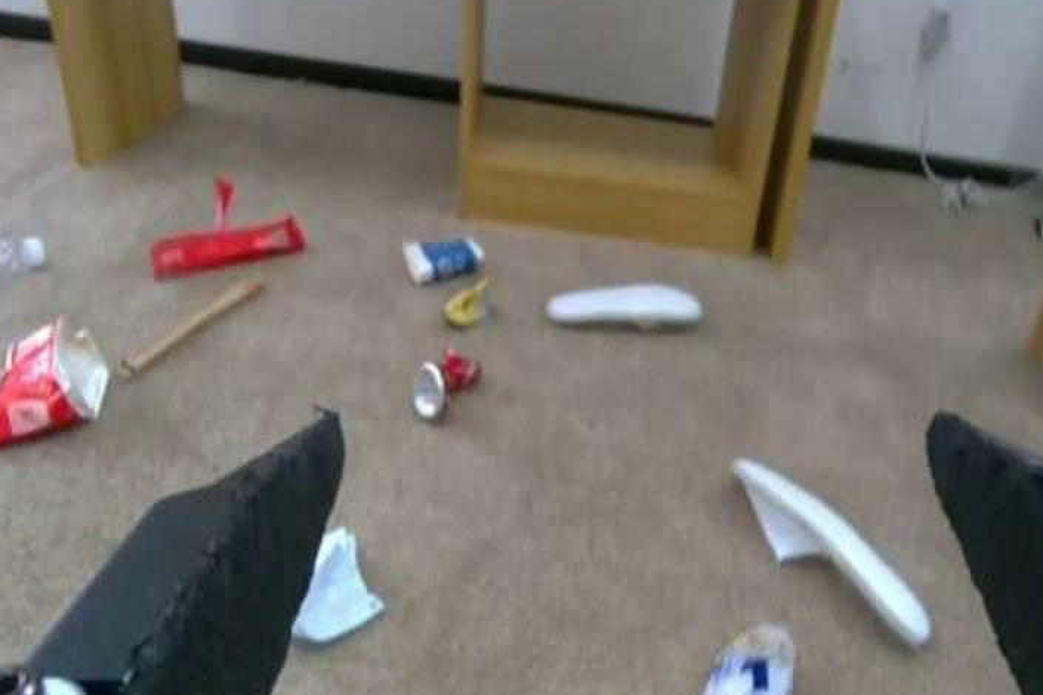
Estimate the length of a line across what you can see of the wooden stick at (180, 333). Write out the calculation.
True size ~ 22.6 cm
Edges: (122, 373), (258, 281)
Apparent size = sqrt((258 - 122)**2 + (373 - 281)**2) = 164 px
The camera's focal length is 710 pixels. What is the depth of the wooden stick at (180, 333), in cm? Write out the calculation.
Depth = focal length * true size / apparent size = 710 * 22.6 / 164 = 97.8 cm
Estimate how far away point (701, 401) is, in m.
1.008
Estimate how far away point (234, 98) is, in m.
1.669
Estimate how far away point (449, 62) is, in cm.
184.1
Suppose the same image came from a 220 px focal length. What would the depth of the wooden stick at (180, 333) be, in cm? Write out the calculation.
Depth = focal length * true size / apparent size = 220 * 22.6 / 164 = 30.3 cm
